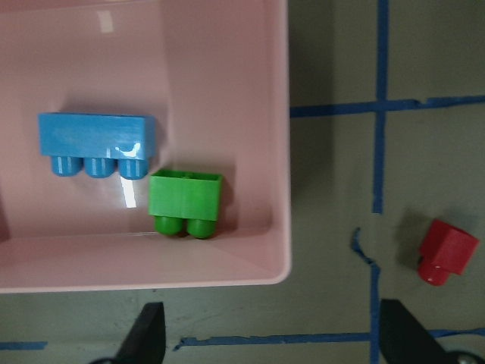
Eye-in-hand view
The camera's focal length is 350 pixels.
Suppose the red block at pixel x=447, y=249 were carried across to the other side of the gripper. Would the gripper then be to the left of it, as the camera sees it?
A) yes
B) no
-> B
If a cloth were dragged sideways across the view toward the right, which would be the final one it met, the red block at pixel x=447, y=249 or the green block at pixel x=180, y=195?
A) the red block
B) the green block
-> A
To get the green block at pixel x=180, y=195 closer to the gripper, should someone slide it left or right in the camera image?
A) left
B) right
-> B
